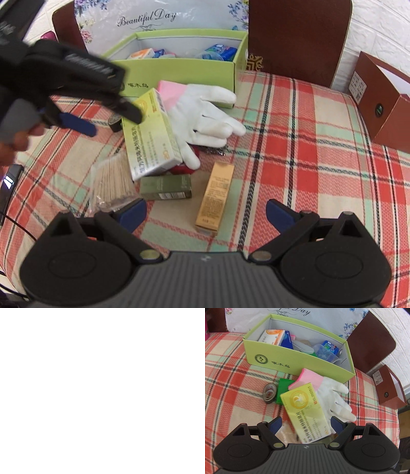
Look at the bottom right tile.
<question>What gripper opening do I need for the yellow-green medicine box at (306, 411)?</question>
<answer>The yellow-green medicine box at (306, 411) is approximately 2.6 inches in width.</answer>
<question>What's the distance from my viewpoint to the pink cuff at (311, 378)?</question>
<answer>From where the picture was taken, the pink cuff at (311, 378) is about 8.6 inches away.</answer>
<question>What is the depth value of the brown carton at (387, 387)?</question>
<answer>Seen from the camera, the brown carton at (387, 387) lies at a depth of 12.3 inches.</answer>
